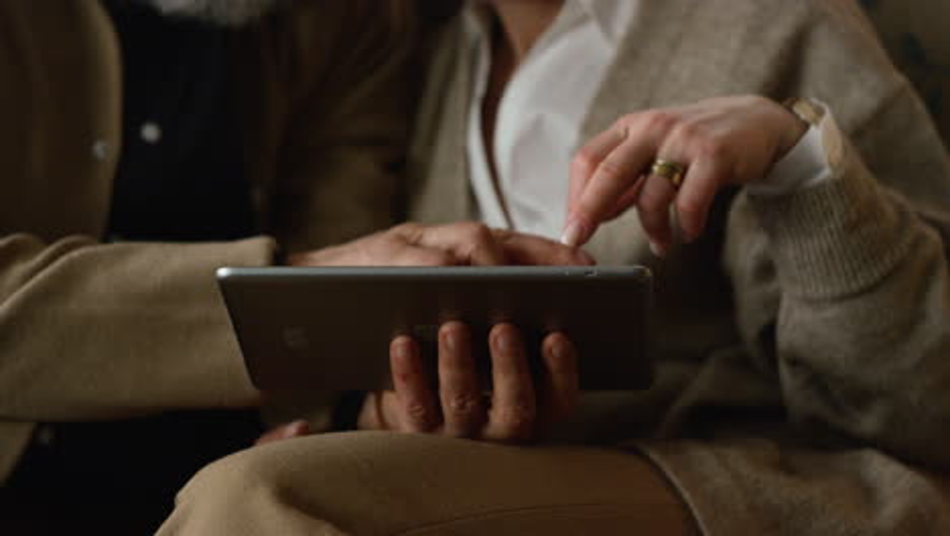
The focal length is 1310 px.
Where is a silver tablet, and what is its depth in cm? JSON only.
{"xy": [417, 307], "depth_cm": 73.4}
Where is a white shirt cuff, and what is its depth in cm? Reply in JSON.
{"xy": [796, 167], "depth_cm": 79.5}
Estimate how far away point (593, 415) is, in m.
0.958
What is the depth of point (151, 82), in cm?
97.6
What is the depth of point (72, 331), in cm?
82.2
